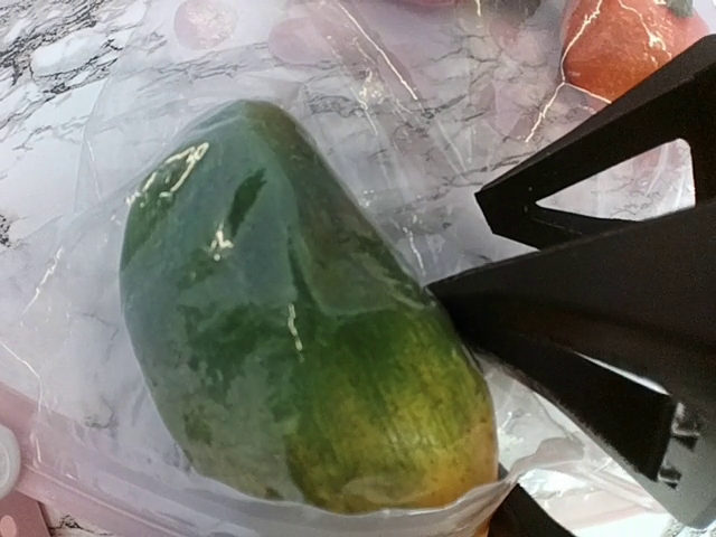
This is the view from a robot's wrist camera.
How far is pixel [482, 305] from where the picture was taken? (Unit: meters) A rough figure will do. Estimated at 0.06 meters.
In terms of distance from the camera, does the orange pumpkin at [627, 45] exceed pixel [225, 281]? Yes
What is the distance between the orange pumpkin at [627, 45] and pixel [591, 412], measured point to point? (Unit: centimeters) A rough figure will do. Looks like 12 centimeters.
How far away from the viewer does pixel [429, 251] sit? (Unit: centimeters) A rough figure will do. 12 centimeters, roughly.
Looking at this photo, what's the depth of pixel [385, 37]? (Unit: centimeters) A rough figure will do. I'd estimate 12 centimeters.
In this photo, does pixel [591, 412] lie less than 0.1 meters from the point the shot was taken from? Yes
